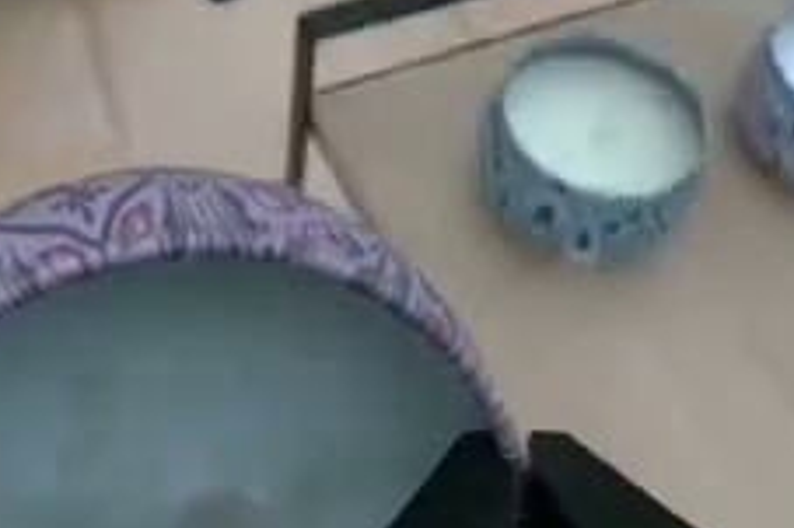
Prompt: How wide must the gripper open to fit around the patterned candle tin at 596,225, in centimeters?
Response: The physical width of the patterned candle tin at 596,225 comes out to 6 cm.

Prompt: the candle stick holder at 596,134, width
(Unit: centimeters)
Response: The width across the candle stick holder at 596,134 works out to 6 cm.

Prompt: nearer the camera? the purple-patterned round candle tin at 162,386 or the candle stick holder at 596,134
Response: Of the candle stick holder at 596,134 and the purple-patterned round candle tin at 162,386, the one nearer the lens is the purple-patterned round candle tin.

